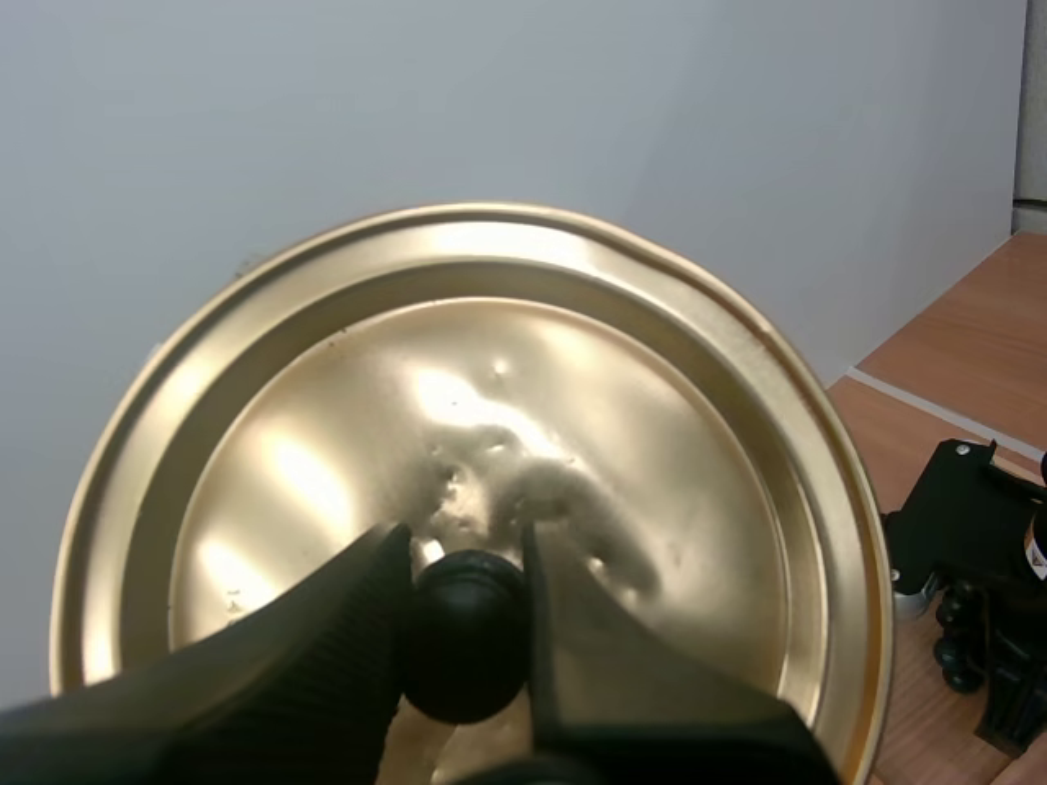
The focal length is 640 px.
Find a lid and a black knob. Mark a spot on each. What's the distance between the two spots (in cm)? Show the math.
Lid: pixel (460, 372), depth ≈ 14.4 cm
Black knob: pixel (463, 641), depth ≈ 10.9 cm
Gap across the image ≈ 4.8 cm
Depth gap = 14.4 - 10.9 = 3.5 cm
Distance = √(gap across the image² + depth gap²) = √(4.8² + 3.5²) = 5.9 cm
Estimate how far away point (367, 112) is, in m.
0.34
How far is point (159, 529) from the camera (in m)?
0.14
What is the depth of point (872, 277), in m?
0.61
